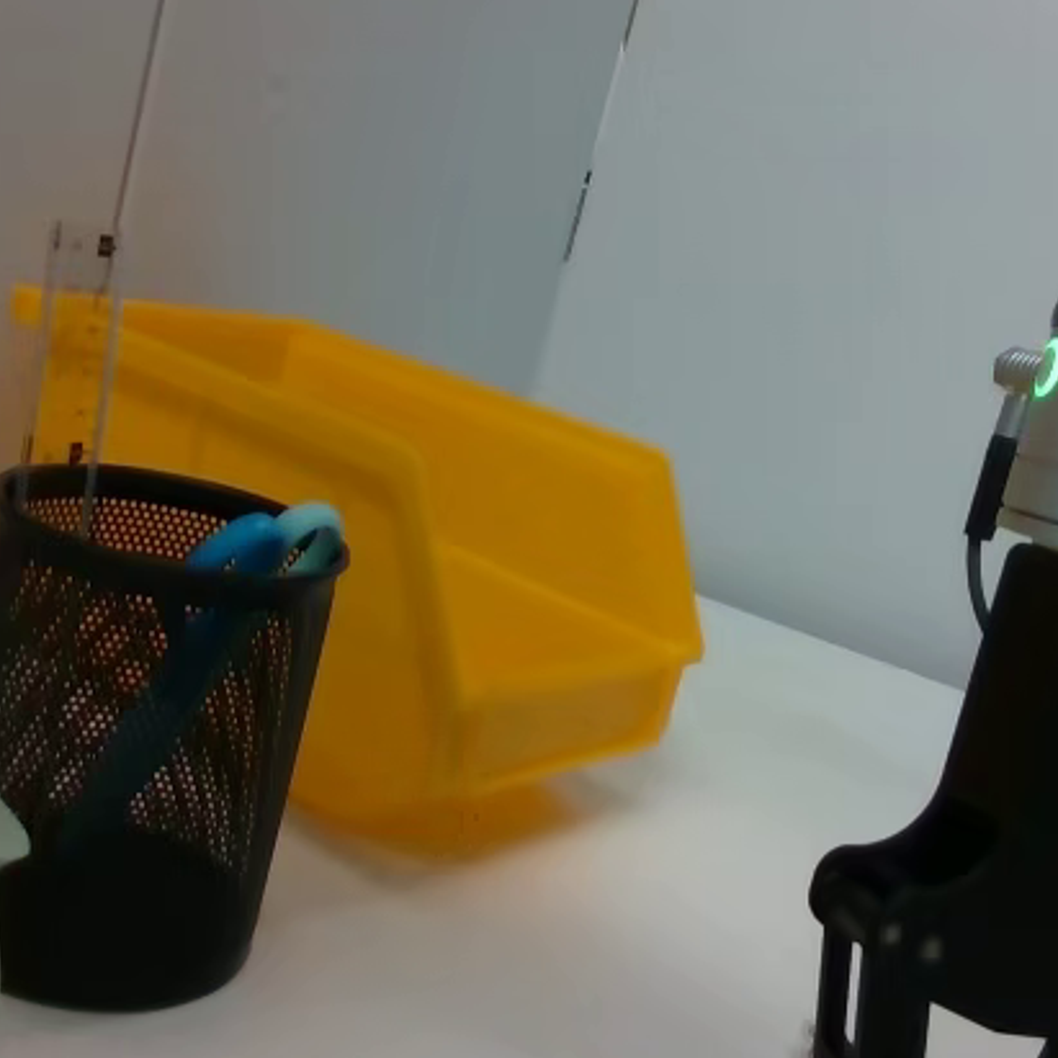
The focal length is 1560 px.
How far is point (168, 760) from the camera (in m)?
0.342
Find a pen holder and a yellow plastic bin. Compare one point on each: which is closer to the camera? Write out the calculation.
Pen holder: at (137, 686), depth: about 33.5 cm
Yellow plastic bin: at (513, 639), depth: about 56.4 cm
Depths: 33.5 < 56.4
Answer: pen holder
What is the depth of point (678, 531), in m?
0.537
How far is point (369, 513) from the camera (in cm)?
44.4
